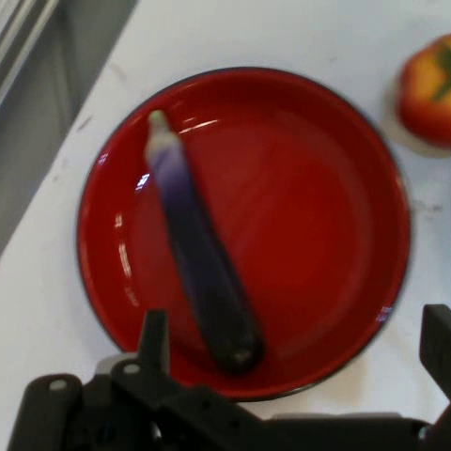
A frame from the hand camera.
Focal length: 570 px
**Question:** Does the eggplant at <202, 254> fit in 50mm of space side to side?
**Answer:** yes

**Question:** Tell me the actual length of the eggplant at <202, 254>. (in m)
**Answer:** 0.200m

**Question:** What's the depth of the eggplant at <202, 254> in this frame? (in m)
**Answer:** 0.406m

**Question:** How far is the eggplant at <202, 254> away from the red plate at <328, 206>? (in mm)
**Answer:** 100mm

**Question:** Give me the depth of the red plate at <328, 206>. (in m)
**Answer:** 0.420m

